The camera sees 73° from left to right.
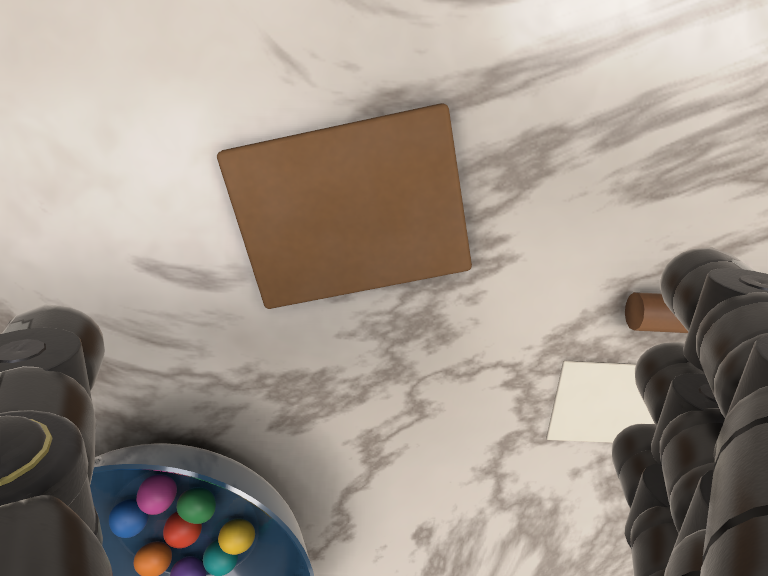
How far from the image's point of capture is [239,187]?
269 millimetres

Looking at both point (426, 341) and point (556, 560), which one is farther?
point (556, 560)

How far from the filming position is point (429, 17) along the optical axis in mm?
249

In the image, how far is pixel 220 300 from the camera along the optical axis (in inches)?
11.96

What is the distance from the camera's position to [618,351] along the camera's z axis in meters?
0.32

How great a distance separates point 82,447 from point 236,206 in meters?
0.19

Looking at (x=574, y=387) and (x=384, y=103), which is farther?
(x=574, y=387)

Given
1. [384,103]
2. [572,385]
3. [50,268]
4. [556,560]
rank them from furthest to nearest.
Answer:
[556,560], [572,385], [50,268], [384,103]

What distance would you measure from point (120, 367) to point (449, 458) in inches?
8.61

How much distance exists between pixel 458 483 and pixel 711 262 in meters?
0.27

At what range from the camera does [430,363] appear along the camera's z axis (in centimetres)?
32.2

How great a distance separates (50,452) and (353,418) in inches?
10.02

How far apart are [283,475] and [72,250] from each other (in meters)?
0.19

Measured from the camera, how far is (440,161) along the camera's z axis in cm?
26.5

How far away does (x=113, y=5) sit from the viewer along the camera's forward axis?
0.24 meters

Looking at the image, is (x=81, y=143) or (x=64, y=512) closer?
(x=64, y=512)

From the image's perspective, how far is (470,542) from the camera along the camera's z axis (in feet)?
1.25

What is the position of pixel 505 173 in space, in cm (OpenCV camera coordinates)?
(6.5, -6.1, 27.8)

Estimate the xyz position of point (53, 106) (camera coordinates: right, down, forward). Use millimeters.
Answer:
(-166, -91, 262)

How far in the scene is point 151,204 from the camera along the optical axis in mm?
282

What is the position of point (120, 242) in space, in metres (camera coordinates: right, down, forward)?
(-0.147, -0.025, 0.290)

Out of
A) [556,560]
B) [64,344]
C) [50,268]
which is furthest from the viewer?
[556,560]

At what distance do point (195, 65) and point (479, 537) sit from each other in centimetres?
35.5
